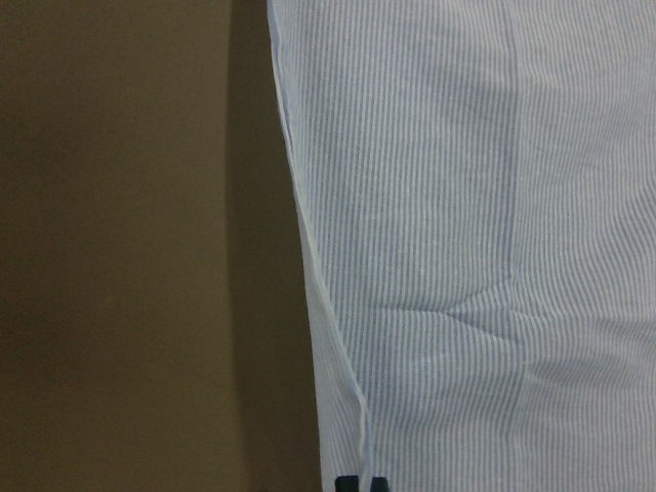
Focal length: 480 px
(1) Pixel 368,474 closer than 8 centimetres to the lens? Reply YES or NO.
Solution: NO
(2) How far apart, point to point, are pixel 320,80 and pixel 596,73?
Solution: The Euclidean distance from pixel 320,80 to pixel 596,73 measures 13.9 centimetres.
(3) Is pixel 235,336 farther from the camera than pixel 596,73, or is it the other way around?
Solution: Of the pair pixel 235,336 and pixel 596,73, the one farther out is pixel 596,73.
(4) camera to pixel 407,246 distance pls
Solution: The photo places pixel 407,246 at a depth of 20.6 centimetres.
(5) For this image, determine the depth of pixel 450,208.
Solution: In camera coordinates, pixel 450,208 has a depth of 21.2 centimetres.
(6) Let me know the depth of pixel 320,80.
Solution: The camera sees pixel 320,80 at a depth of 21.1 centimetres.
(7) Distance of pixel 450,208 relative to pixel 407,246?
Solution: Straight-line distance, pixel 407,246 to pixel 450,208: 2.7 centimetres.
(8) How far does the camera sit from pixel 612,183?
Solution: Pixel 612,183 is at a depth of 23.0 centimetres.
